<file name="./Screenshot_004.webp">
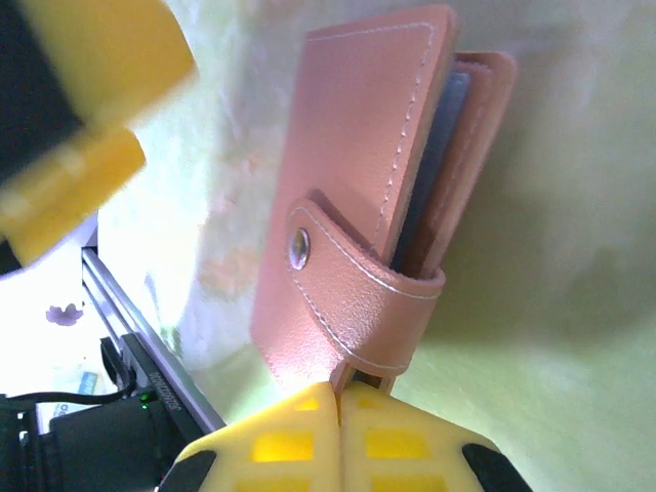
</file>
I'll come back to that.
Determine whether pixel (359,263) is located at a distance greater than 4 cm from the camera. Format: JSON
{"value": true}
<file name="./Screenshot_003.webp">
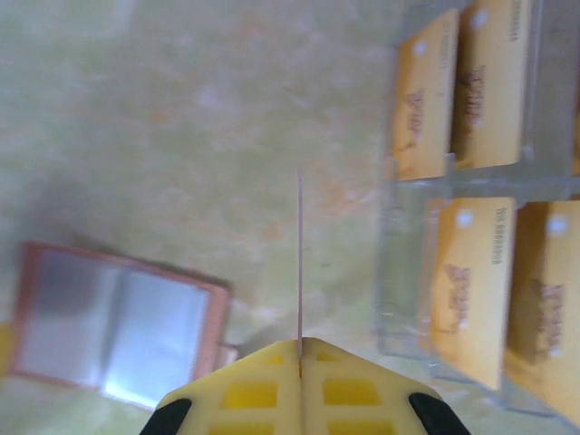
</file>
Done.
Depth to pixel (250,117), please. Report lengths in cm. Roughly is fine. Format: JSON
{"value_cm": 25}
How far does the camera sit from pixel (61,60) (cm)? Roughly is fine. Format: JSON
{"value_cm": 28}
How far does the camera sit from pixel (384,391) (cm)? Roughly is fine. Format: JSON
{"value_cm": 6}
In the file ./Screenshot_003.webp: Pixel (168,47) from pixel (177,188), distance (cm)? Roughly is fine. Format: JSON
{"value_cm": 10}
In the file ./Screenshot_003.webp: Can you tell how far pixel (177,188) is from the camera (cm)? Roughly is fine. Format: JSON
{"value_cm": 26}
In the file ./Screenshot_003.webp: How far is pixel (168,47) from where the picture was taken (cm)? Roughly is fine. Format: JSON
{"value_cm": 26}
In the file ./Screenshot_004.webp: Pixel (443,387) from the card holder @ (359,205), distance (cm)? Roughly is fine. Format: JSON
{"value_cm": 6}
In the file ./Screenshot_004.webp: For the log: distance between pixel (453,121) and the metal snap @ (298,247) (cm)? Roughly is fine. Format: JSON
{"value_cm": 4}
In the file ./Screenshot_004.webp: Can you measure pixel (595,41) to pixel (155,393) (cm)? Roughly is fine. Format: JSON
{"value_cm": 29}
